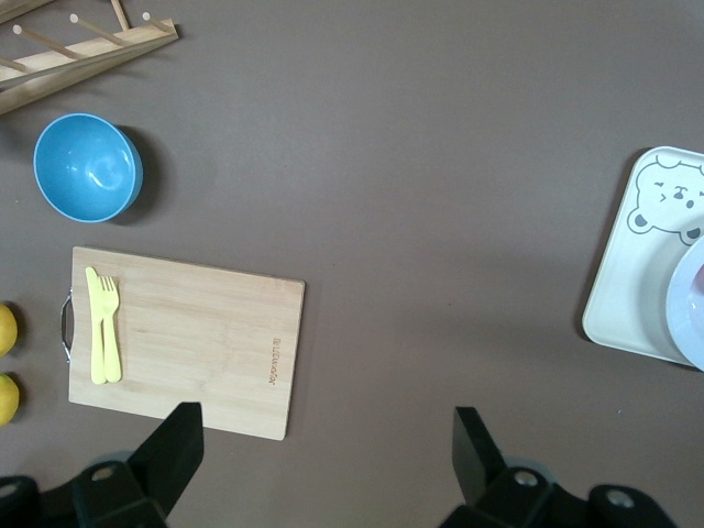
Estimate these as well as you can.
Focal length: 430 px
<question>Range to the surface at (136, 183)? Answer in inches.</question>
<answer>21.4</answer>
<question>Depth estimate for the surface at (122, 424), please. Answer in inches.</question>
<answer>25.4</answer>
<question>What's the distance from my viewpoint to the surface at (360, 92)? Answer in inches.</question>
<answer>21.7</answer>
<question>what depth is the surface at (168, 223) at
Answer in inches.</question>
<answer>23.3</answer>
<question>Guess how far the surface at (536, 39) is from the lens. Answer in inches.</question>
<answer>20.8</answer>
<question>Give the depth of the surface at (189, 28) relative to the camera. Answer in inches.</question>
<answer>21.6</answer>
